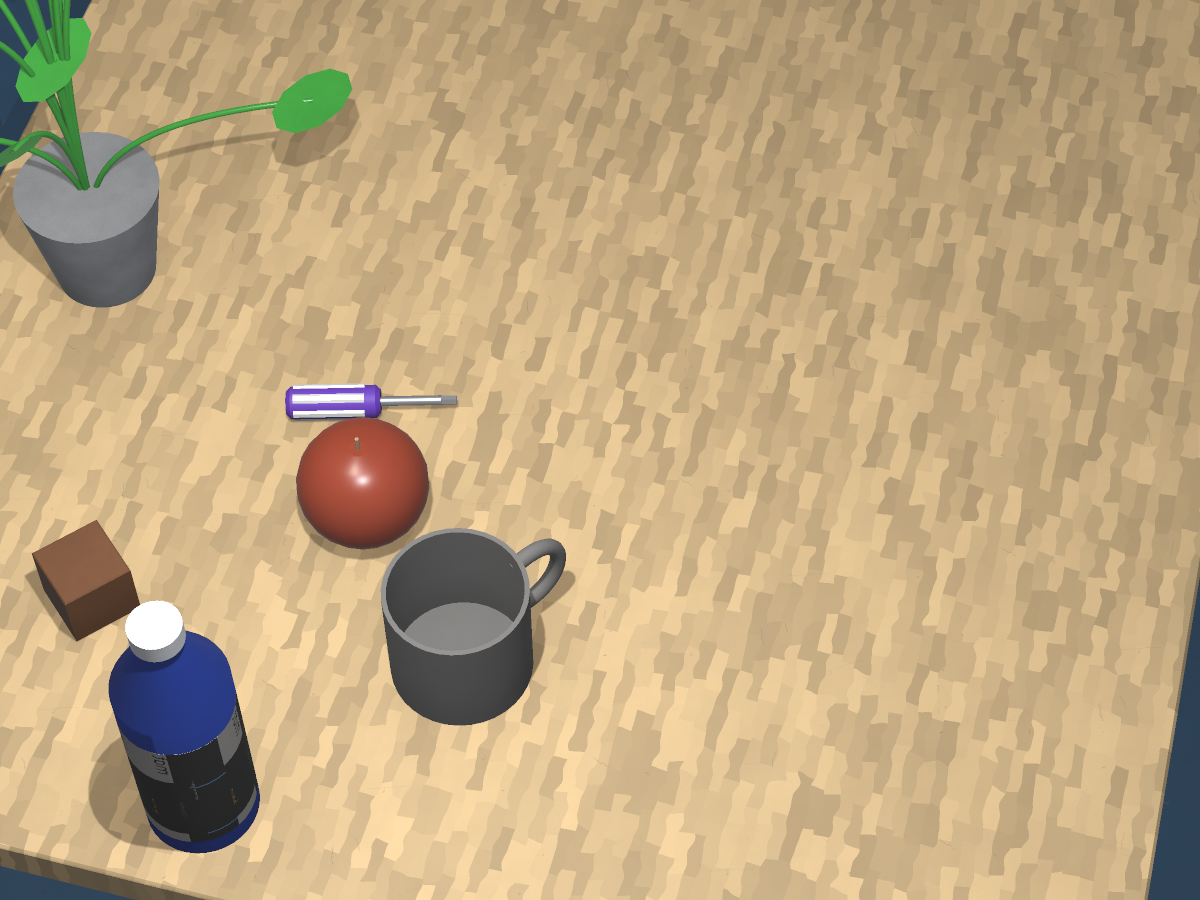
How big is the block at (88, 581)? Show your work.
Physical span ≈ 6.0 cm
Endpoints: (64, 537), (110, 623)
Apparent span = √((110 − 64)² + (623 − 537)²) = 98 px
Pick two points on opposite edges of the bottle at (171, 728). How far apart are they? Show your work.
Physical span ≈ 6.5 cm
Endpoints: (123, 741), (240, 711)
Apparent span = √((240 − 123)² + (741 − 711)²) = 121 px
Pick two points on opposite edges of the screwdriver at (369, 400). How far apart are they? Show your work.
Physical span ≈ 10.9 cm
Endpoints: (285, 402), (456, 399)
Apparent span = √((456 − 285)² + (402 − 399)²) = 171 px
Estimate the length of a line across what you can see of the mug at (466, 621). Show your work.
Physical span ≈ 11.7 cm
Endpoints: (454, 724), (478, 531)
Apparent span = √((478 − 454)² + (724 − 531)²) = 194 px
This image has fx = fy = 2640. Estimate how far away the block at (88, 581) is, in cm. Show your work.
Distance from the camera = focal length × physical span / apparent span = 2640 × 6.0 / 98 = 161.6 cm
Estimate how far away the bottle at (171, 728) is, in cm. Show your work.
Distance from the camera = focal length × physical span / apparent span = 2640 × 6.5 / 121 = 141.8 cm
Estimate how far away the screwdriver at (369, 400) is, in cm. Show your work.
Distance from the camera = focal length × physical span / apparent span = 2640 × 10.9 / 171 = 168.3 cm
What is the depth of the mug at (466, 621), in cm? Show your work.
Distance from the camera = focal length × physical span / apparent span = 2640 × 11.7 / 194 = 159.2 cm
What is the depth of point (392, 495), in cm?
160.0
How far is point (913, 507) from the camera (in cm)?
166.8
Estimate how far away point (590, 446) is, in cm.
169.6
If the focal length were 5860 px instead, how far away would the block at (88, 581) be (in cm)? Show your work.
Distance from the camera = focal length × physical span / apparent span = 5860 × 6.0 / 98 = 358.8 cm
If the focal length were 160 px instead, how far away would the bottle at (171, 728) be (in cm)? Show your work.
Distance from the camera = focal length × physical span / apparent span = 160 × 6.5 / 121 = 8.6 cm
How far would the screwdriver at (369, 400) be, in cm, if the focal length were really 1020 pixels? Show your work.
Distance from the camera = focal length × physical span / apparent span = 1020 × 10.9 / 171 = 65.0 cm
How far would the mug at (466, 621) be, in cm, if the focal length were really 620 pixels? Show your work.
Distance from the camera = focal length × physical span / apparent span = 620 × 11.7 / 194 = 37.4 cm
